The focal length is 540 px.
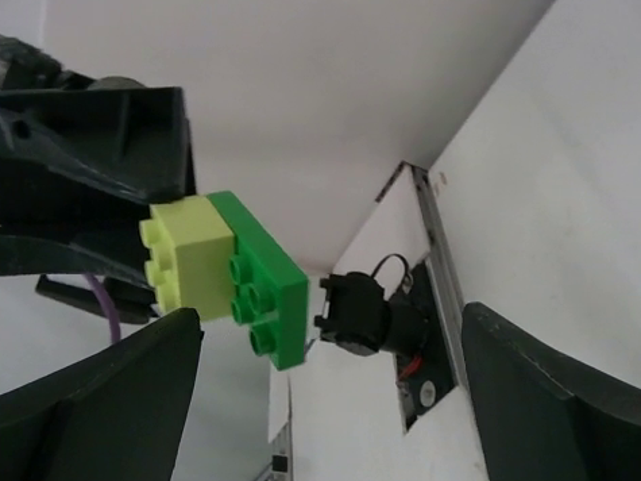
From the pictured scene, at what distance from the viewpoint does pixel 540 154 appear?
563 millimetres

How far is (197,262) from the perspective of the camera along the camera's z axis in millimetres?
168

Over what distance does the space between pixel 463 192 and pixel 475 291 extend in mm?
147

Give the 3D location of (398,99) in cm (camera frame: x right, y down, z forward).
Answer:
(11.7, -21.1, 79.4)

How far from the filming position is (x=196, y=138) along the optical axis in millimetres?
826

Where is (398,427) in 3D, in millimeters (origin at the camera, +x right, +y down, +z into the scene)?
(99, 236, 665)

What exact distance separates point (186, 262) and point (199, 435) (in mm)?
1274

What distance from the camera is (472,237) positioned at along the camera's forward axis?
64.0 centimetres

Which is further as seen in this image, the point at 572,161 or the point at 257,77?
the point at 257,77

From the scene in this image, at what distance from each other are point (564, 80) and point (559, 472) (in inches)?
22.50

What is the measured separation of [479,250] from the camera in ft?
2.033

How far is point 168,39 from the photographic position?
719 mm

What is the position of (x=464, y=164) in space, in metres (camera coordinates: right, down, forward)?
(0.193, -0.102, 0.703)

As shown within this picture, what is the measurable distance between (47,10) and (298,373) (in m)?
0.727

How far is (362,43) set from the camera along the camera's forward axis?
73.4 cm

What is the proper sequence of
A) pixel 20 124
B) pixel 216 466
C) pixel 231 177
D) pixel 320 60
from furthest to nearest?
pixel 216 466
pixel 231 177
pixel 320 60
pixel 20 124

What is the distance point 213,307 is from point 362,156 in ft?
2.339

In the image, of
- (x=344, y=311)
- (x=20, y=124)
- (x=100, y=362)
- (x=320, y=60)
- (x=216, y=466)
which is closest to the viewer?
(x=100, y=362)

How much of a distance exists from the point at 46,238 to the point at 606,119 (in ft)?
1.559

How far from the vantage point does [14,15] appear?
701mm

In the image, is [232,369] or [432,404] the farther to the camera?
[232,369]

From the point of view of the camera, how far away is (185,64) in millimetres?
743

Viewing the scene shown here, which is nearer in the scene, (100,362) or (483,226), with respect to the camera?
(100,362)
